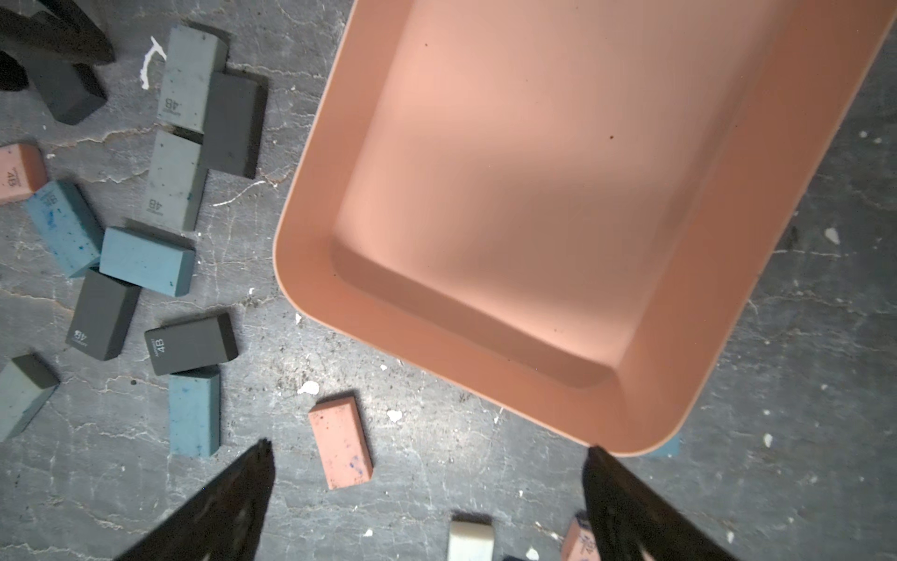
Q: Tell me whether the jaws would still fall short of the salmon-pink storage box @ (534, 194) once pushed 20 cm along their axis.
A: No.
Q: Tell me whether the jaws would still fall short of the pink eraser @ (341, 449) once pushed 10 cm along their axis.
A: No.
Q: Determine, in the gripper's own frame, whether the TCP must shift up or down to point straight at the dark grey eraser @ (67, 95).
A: For pointing at the dark grey eraser @ (67, 95), the required vertical shift in the gripper's frame is up.
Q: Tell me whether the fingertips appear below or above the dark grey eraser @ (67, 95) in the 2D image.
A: The fingertips appear below the dark grey eraser @ (67, 95) in the 2D image.
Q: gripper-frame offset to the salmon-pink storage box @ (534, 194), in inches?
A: Go 2.0 in to the right, 2.1 in up and 4.1 in forward.
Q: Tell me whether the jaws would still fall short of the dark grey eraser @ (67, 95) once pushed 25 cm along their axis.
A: No.
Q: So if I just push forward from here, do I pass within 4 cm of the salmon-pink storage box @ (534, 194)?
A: No.
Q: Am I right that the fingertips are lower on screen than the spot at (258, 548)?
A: No.
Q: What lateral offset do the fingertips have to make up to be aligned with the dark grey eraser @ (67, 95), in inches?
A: I'd say 7.5 in to the left.
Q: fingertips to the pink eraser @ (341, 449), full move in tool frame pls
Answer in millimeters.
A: The TCP reaches the pink eraser @ (341, 449) after a tool-frame translation of 52 mm to the left, 68 mm down and 55 mm forward.
